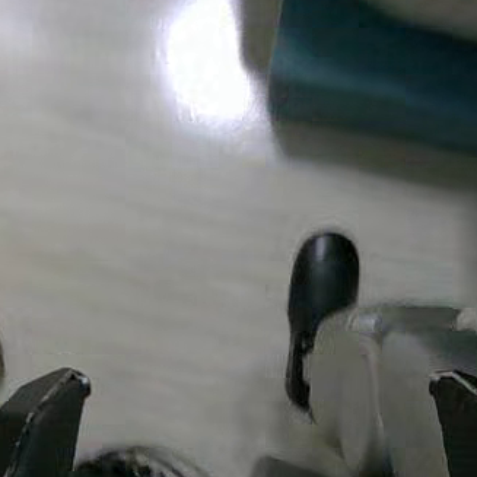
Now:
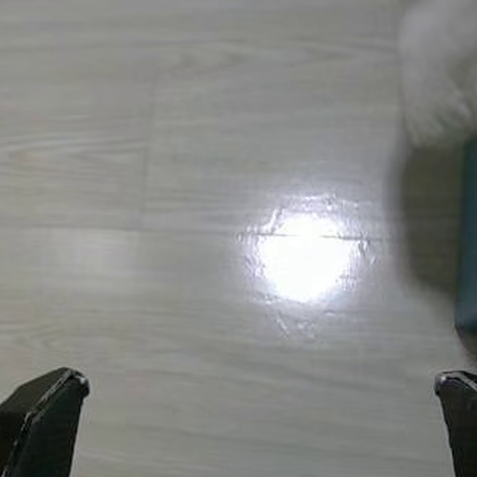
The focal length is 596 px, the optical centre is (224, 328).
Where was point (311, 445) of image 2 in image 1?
[140, 202]
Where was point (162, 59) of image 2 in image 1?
out of view
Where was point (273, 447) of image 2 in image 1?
[109, 201]
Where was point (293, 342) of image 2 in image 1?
[132, 109]
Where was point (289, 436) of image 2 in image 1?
[123, 193]
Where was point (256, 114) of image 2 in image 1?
out of view
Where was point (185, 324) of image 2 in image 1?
[36, 84]
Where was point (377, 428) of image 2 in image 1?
[195, 191]
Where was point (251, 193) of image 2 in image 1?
out of view
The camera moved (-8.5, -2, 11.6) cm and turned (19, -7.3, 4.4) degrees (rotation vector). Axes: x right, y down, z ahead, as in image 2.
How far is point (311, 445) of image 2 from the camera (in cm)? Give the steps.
Match in image 1: (140, 202)
Lens distortion: small
With the camera's turn undone = (140, 202) rotated by (-19, 7.3, -4.4) degrees = (216, 406)
Disparity in x = 216 - 311 = -95 px
Pixels from centre = 216 - 224 = -8 px
Depth = (focal length * move right - pixels from centre * move ahead) / disparity = (596 * (-8.5) - (-8) * 11.6) / (-95) = (-5066 - (-92.8)) / (-95) = -4973.2 / (-95) = 52.3 cm
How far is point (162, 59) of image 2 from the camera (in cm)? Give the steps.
Match in image 1: out of view, so can't triangulate
Estimated depth ~ 59.8 cm
